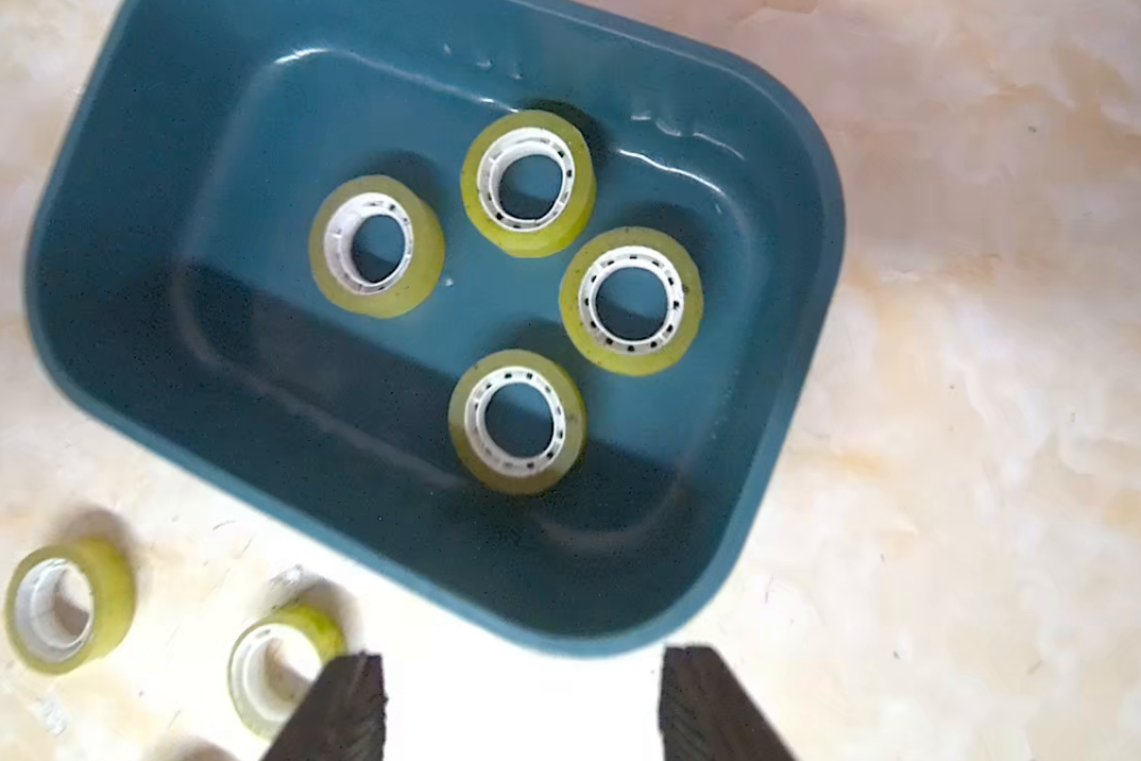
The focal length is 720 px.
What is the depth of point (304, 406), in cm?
28.6
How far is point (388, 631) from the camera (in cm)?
27.1
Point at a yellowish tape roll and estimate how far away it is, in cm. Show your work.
Location: (70, 606)
Opposite edges: (6, 622), (133, 590)
Span in pixels = sqrt((133 - 6)**2 + (622 - 590)**2) = 131 px
Physical span ~ 5.1 cm
Depth = focal length * physical span / span in pixels = 720 * 5.1 / 131 = 28.0 cm
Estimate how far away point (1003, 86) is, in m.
0.253
